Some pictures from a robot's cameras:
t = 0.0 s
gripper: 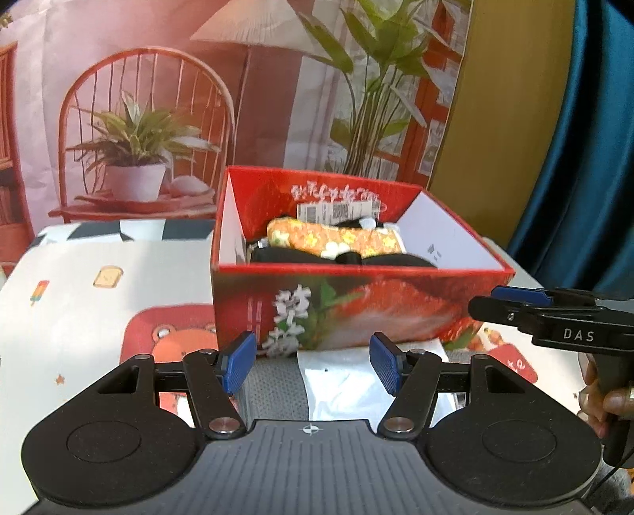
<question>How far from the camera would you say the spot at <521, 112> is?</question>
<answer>~51.5 cm</answer>
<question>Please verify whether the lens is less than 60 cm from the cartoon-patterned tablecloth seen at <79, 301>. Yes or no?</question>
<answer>yes</answer>
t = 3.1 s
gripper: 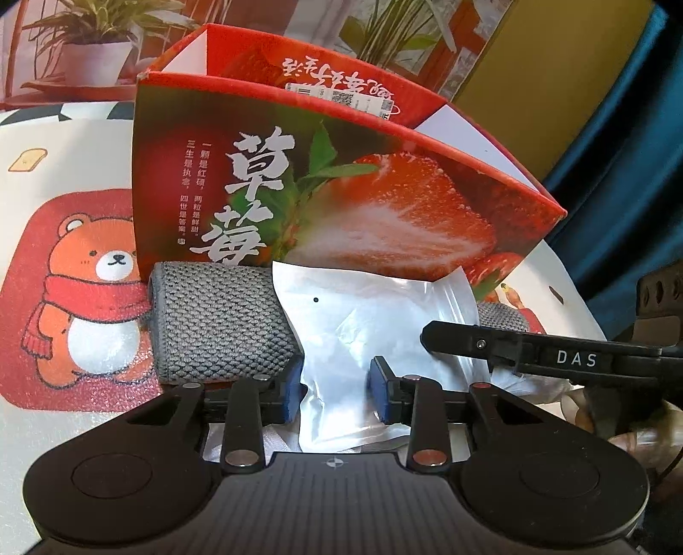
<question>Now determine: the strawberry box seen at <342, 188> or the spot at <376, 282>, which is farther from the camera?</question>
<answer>the spot at <376, 282></answer>
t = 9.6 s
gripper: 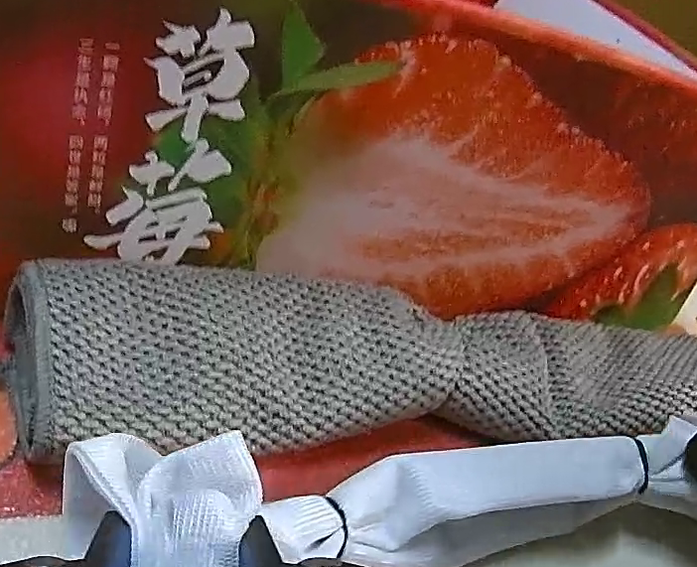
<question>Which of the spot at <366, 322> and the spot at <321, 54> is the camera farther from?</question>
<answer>the spot at <366, 322></answer>
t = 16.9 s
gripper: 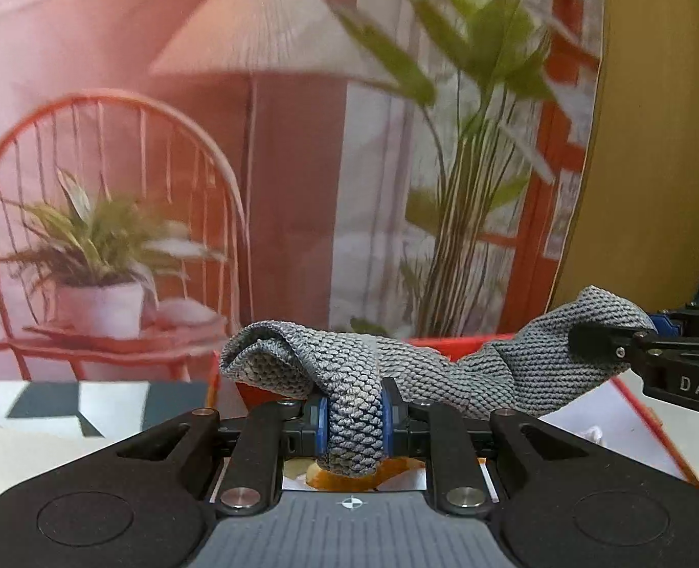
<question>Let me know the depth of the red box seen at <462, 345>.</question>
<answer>~27.1 cm</answer>
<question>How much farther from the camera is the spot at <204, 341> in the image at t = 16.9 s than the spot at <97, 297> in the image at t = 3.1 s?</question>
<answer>35.7 cm</answer>
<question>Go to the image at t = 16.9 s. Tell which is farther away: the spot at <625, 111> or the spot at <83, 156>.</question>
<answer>the spot at <625, 111></answer>
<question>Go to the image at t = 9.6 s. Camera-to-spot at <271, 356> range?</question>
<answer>~21.2 cm</answer>
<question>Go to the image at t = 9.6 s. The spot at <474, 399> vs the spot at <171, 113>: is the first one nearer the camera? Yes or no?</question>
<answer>no</answer>
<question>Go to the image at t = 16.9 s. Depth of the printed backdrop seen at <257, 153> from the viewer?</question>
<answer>~40.3 cm</answer>
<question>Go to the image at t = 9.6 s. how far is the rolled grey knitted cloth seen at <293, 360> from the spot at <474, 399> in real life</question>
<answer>~6.4 cm</answer>
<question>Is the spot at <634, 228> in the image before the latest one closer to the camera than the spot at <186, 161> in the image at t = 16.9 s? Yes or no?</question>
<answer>yes</answer>
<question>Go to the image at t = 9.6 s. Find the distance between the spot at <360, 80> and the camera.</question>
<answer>~20.8 cm</answer>
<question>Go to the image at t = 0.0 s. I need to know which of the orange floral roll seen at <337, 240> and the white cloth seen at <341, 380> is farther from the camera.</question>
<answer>the orange floral roll</answer>
